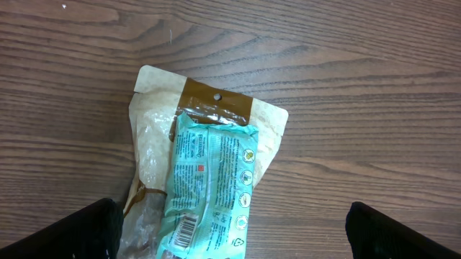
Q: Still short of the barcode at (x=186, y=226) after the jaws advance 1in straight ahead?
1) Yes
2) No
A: 1)
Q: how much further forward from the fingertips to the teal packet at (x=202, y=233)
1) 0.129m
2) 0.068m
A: 2)
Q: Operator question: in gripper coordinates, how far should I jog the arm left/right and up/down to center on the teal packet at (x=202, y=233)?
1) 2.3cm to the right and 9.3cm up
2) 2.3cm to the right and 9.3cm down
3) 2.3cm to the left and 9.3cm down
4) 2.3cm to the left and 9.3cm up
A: 3)
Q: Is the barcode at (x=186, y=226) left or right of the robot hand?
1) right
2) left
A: 2)
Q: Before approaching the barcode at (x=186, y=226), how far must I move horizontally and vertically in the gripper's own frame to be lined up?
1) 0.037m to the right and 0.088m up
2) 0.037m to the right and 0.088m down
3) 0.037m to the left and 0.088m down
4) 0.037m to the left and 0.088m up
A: 3)
